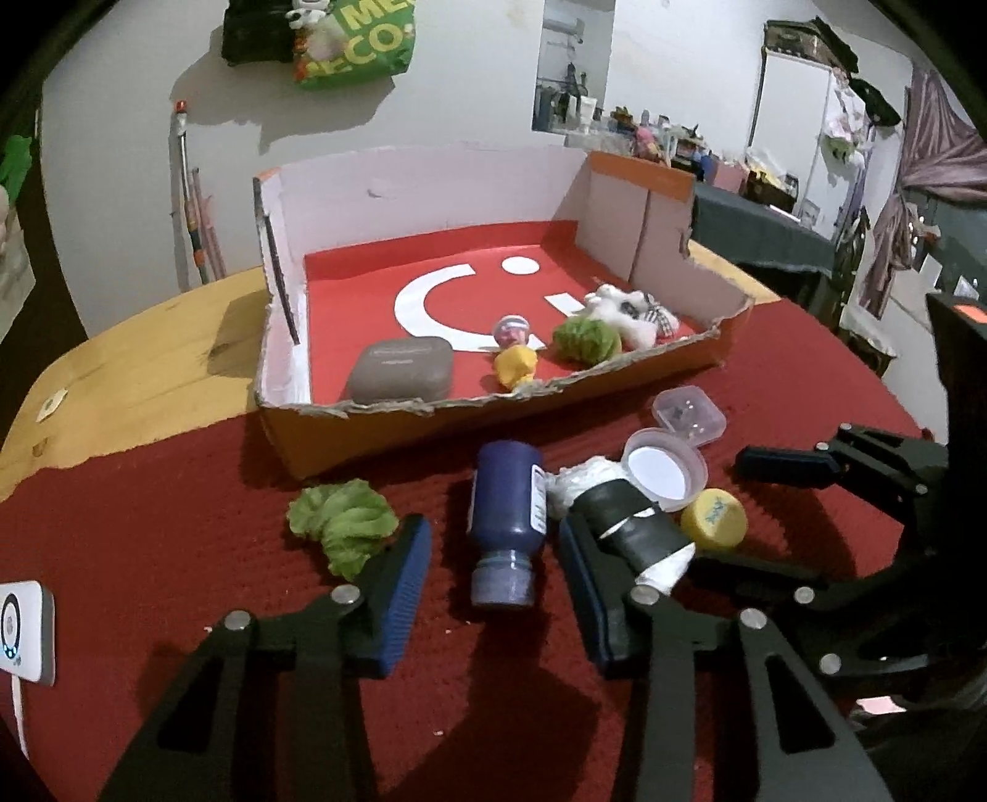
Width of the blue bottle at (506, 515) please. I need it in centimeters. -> Around 2.6 centimetres.
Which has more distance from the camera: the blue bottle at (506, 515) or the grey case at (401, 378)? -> The grey case.
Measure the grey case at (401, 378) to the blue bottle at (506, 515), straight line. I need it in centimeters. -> Around 7.7 centimetres.
